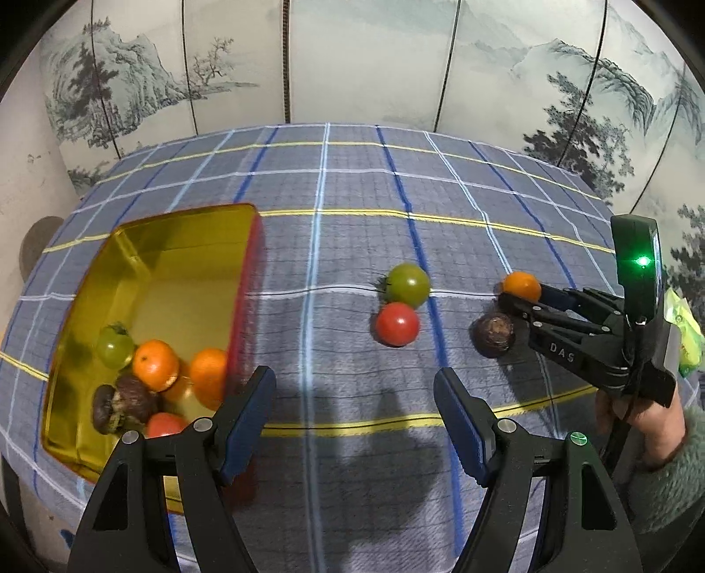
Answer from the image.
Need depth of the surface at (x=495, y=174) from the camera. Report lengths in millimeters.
404 mm from the camera.
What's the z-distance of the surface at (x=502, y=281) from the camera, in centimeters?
I'd estimate 25 cm.
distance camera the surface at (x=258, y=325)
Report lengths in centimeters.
Looks like 20 cm.
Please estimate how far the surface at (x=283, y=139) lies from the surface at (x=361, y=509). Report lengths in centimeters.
53 cm
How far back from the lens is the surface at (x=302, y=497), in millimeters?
About 132 mm.
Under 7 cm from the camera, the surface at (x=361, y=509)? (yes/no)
no
